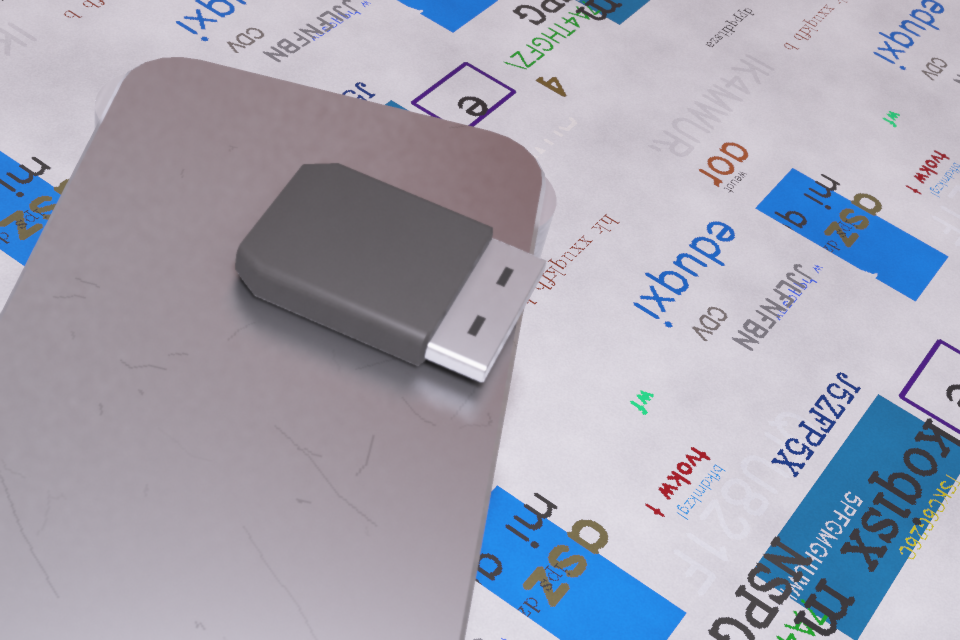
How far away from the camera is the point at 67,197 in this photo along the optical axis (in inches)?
12.14

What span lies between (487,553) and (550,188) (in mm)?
167

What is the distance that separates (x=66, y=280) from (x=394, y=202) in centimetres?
6.5

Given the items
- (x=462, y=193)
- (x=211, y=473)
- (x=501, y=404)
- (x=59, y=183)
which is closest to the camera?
(x=211, y=473)

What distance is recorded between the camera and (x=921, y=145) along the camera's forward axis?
657 millimetres

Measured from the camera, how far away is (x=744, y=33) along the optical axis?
27.11 inches

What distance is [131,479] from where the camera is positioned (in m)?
0.266

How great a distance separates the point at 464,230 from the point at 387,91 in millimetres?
314

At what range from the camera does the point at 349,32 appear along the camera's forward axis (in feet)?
2.085

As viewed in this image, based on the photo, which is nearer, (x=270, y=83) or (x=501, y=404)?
(x=501, y=404)

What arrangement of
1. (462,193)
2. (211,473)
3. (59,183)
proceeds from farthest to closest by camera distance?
(59,183) → (462,193) → (211,473)

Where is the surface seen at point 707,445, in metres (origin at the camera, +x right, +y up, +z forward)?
(0.075, -0.041, 0.520)

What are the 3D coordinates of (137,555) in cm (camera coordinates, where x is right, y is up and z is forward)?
(-5.5, -3.8, 25.6)

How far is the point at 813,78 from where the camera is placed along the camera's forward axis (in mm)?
675

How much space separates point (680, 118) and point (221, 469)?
1.320ft

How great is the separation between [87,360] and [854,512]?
0.305 meters

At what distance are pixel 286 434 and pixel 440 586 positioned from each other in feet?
0.130

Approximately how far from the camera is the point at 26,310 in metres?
0.287

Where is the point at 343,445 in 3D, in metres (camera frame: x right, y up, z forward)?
(-0.024, -0.022, 0.280)

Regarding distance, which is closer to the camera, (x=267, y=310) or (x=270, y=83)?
(x=267, y=310)

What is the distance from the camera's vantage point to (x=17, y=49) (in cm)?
59.0

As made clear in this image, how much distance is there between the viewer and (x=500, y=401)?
29.4 cm
